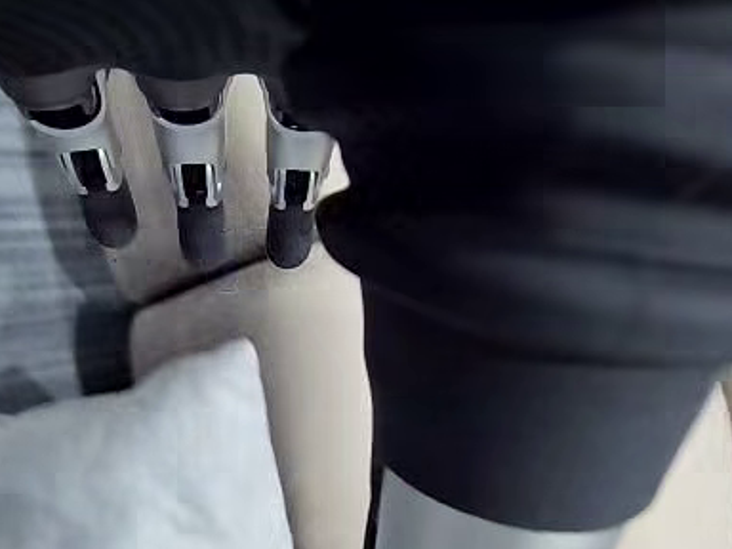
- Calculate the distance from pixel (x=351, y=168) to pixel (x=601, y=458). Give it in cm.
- 5.0 centimeters
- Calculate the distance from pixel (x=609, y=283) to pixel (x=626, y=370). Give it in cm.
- 1.3 centimeters
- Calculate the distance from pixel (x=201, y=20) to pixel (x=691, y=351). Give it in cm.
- 7.0 centimeters
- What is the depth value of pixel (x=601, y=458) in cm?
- 7.7 centimeters
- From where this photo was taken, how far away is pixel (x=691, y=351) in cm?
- 7.1 centimeters
